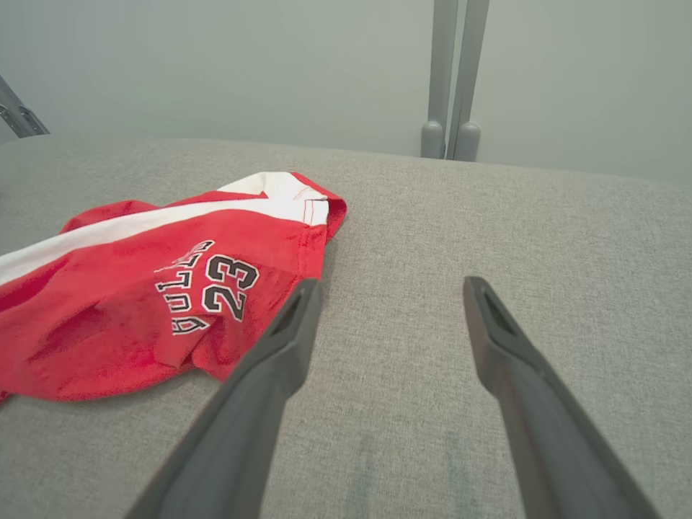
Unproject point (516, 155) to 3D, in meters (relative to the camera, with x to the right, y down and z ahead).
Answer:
(0.333, -0.203, 0.663)

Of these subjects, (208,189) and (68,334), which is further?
(208,189)

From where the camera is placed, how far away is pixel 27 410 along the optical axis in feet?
0.83

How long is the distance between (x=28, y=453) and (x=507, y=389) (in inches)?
12.04

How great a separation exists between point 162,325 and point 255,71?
1.976 ft

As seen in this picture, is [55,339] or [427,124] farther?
[427,124]

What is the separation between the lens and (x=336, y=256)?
30.1 centimetres

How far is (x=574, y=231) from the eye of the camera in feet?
0.97

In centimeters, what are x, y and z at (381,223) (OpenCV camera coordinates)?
(3.3, -3.2, 32.2)

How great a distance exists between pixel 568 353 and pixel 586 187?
208mm

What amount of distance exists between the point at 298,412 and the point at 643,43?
2.172ft

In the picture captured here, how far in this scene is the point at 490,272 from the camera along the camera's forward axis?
0.904 feet

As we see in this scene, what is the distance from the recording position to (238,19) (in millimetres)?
608

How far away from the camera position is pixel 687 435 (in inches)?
7.54

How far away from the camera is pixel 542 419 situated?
0.203 feet

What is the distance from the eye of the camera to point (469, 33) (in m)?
0.53

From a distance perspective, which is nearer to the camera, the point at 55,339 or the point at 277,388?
the point at 277,388

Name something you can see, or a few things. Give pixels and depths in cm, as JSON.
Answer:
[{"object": "garment", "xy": [120, 303], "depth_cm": 21.9}]
